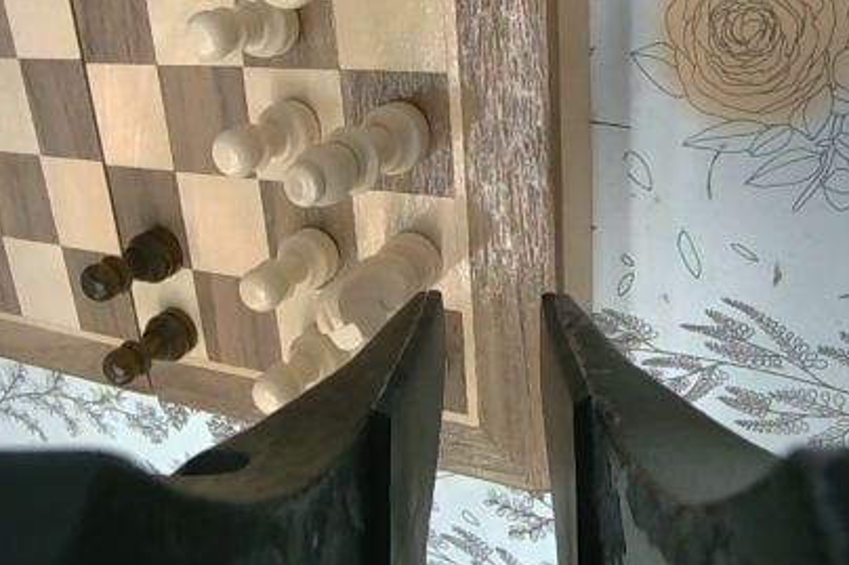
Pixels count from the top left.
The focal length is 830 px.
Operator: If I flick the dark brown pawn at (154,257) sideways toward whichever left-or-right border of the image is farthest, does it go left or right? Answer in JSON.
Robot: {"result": "right"}
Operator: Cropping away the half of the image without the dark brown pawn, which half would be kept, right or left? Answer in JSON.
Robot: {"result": "left"}
